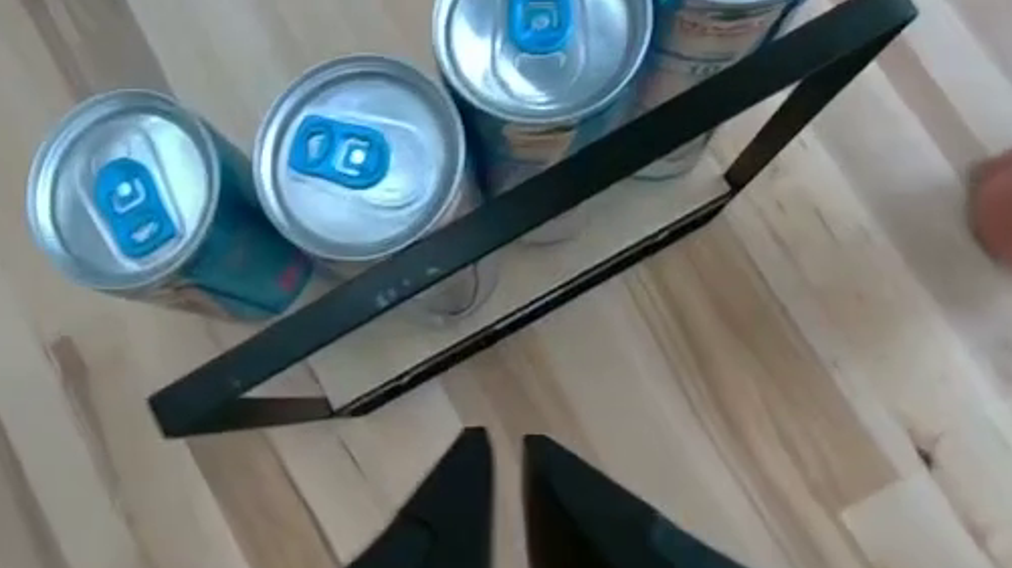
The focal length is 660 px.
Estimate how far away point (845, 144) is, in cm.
31.9
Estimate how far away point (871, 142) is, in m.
0.317
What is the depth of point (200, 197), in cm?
16.2
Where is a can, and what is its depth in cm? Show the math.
Position in the image: (540, 39)
Edges: (451, 87), (631, 87)
Apparent span = 631 - 451 = 180 px
True span ≈ 4.2 cm
Distance = focal length × true span / apparent span = 660 × 4.2 / 180 = 15.4 cm
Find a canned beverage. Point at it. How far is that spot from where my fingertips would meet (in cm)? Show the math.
Where the fingertips would meet: pixel (524, 456), depth ≈ 10.9 cm
Canned beverage: pixel (154, 231), depth ≈ 16.0 cm
Forward = object depth - fingertip depth = 16.0 - 10.9 = 5.1 cm
Right of the fingertips ≈ -8.6 cm
Down from the fingertips ≈ -4.6 cm
Straight-line distance = √(forward² + right² + down²) = √(5.1² + (-8.6)² + (-4.6)²) = 11.0 cm
